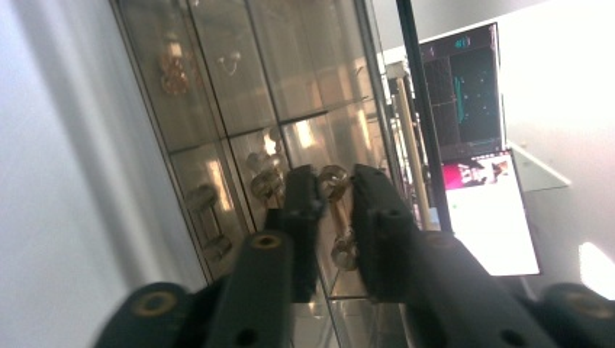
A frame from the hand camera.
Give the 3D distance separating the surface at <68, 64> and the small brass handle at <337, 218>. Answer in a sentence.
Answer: In the real scene, the surface at <68, 64> and the small brass handle at <337, 218> are separated by 4.6 inches, point to point.
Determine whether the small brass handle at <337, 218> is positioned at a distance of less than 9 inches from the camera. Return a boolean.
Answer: True
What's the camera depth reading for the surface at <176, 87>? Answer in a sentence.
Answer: The depth of the surface at <176, 87> is 5.1 inches.
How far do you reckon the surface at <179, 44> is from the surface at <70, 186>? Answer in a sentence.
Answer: The straight-line distance between the surface at <179, 44> and the surface at <70, 186> is 2.6 inches.
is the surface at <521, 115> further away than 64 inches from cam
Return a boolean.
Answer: True
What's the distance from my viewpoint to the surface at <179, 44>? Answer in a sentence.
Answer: The distance between the camera and the surface at <179, 44> comes out to 4.7 inches.
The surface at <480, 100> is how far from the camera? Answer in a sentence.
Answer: The z-distance from the camera to the surface at <480, 100> is 57.4 inches.
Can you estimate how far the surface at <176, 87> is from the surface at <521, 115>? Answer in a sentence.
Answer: Measured in 3D, the distance from the surface at <521, 115> to the surface at <176, 87> is 133.7 inches.
